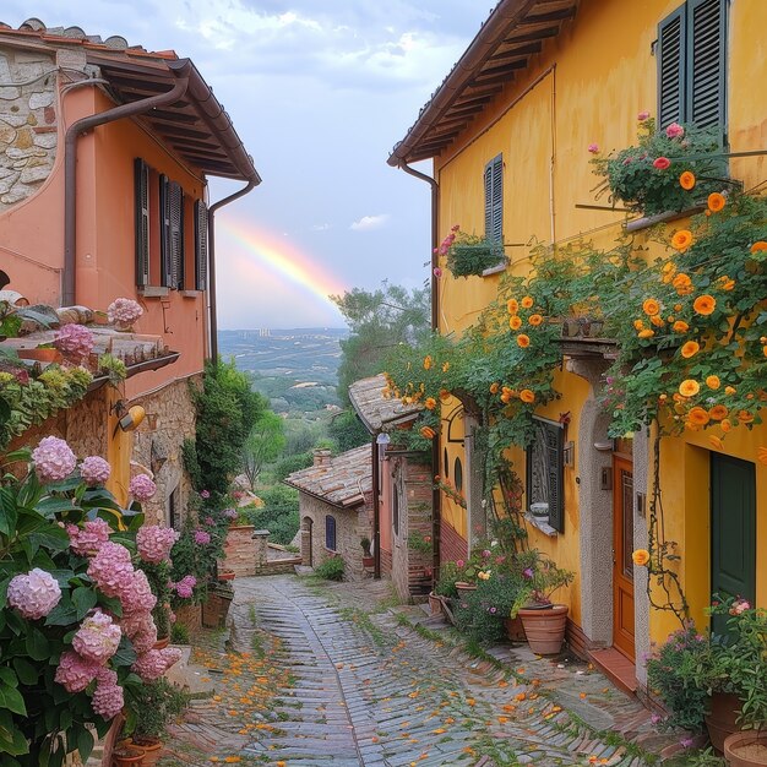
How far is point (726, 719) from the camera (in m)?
5.449
